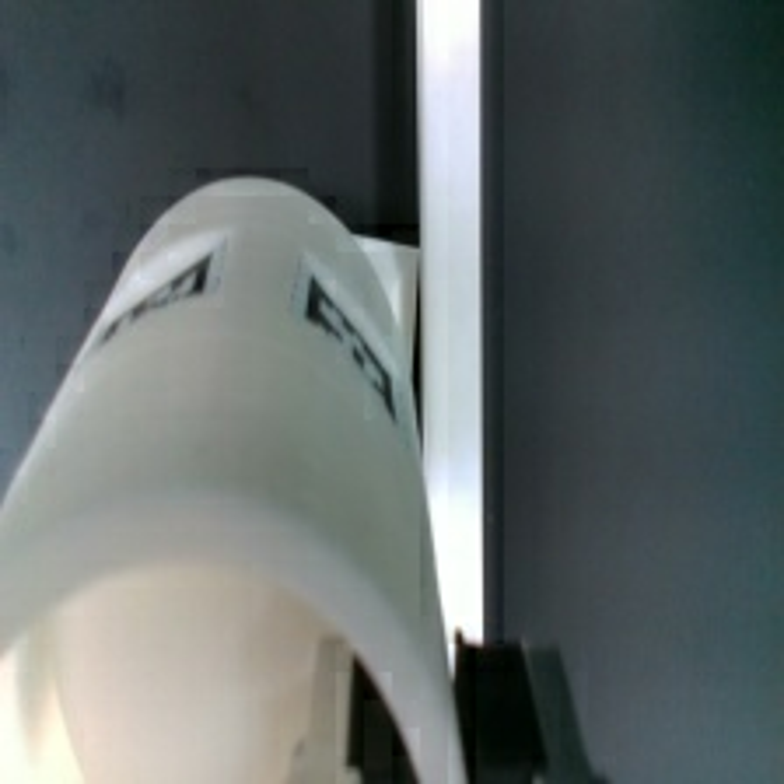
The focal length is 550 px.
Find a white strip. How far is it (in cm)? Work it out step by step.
Location: (449, 43)
Opposite edges: (424, 320), (477, 319)
Apparent size = sqrt((477 - 424)^2 + (320 - 319)^2) = 53 px
Actual size: about 1.9 cm
Depth = focal length * actual size / apparent size = 550 * 1.9 / 53 = 19.7 cm
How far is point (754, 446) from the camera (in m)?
0.243
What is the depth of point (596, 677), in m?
0.248
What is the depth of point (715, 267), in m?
0.236
